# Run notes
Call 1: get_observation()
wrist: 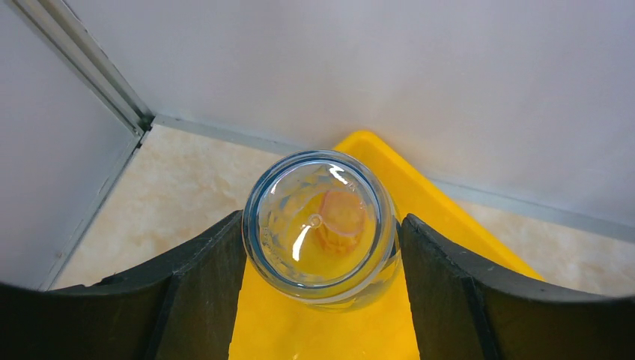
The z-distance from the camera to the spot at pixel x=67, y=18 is 32.7 centimetres.
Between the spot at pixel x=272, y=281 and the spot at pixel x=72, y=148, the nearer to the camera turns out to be the spot at pixel x=272, y=281.
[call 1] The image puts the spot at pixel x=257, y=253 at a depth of 13.3 centimetres.
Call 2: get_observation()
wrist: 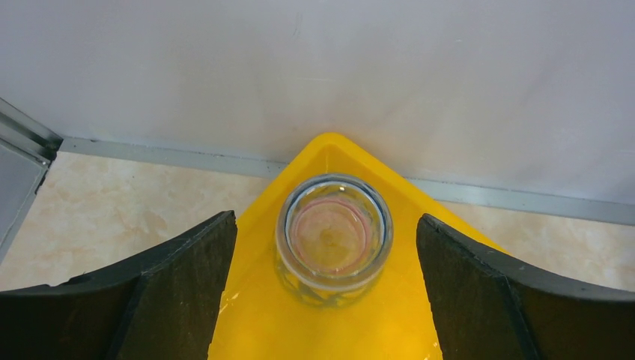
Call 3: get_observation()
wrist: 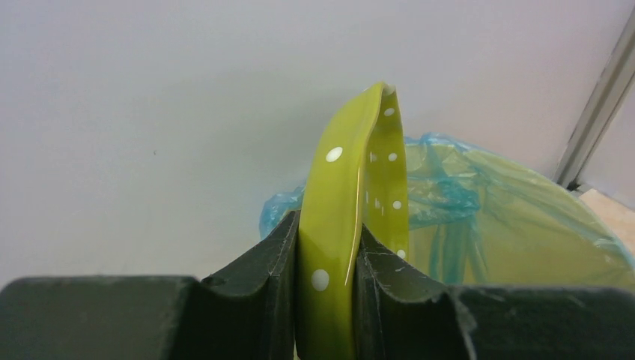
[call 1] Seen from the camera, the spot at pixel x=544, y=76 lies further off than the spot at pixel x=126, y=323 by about 18.4 centimetres.
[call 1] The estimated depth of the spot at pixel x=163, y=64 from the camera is 36.2 centimetres.
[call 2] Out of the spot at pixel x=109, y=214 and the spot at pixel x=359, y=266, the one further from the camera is the spot at pixel x=109, y=214.
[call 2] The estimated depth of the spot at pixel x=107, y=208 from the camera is 31.2 centimetres.
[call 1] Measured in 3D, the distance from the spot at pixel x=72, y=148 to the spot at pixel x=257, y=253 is 38.7 centimetres.
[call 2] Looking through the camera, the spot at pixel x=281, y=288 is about 27.6 centimetres away.
